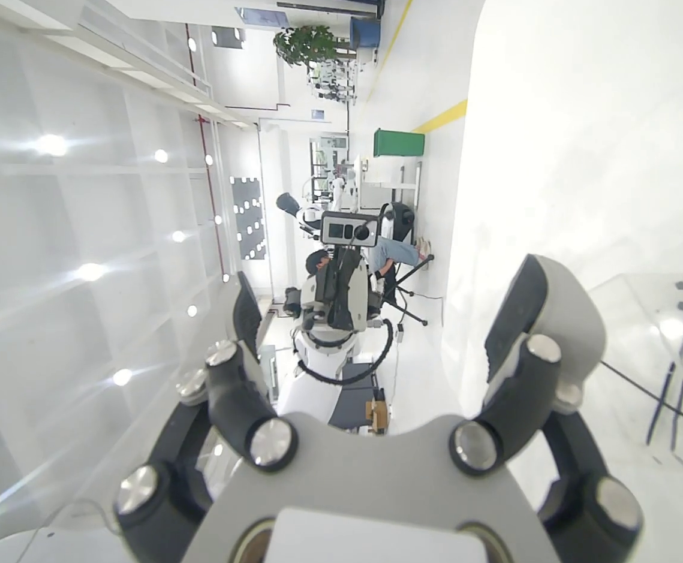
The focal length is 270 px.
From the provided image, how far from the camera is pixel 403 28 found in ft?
9.03

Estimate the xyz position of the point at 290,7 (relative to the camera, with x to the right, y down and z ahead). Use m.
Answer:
(-0.742, -4.063, 3.668)

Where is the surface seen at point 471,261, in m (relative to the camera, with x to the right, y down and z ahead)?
(0.188, -0.031, 0.362)

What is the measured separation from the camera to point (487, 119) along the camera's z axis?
30.5 cm

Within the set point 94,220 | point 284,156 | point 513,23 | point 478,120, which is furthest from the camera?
point 284,156

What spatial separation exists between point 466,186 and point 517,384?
375mm

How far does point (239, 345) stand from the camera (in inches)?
3.56

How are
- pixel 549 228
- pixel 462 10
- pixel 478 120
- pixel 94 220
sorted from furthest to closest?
pixel 94 220
pixel 462 10
pixel 478 120
pixel 549 228

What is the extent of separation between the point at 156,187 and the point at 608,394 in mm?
7026

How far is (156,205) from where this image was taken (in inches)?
224.95

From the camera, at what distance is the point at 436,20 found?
1899 mm

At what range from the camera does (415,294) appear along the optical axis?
2752 millimetres

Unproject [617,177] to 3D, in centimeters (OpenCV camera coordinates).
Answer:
(19.1, -7.2, 15.4)

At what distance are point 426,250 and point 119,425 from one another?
5859 millimetres

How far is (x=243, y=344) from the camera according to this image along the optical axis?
9.2 cm

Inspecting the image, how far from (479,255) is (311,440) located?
340 millimetres

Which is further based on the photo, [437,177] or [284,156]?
[284,156]

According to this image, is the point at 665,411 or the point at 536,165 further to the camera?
the point at 536,165

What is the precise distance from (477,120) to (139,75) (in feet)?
22.22

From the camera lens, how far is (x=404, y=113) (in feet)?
9.18

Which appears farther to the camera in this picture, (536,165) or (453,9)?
(453,9)

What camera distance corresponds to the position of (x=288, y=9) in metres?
3.73

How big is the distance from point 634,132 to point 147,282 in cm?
670.6
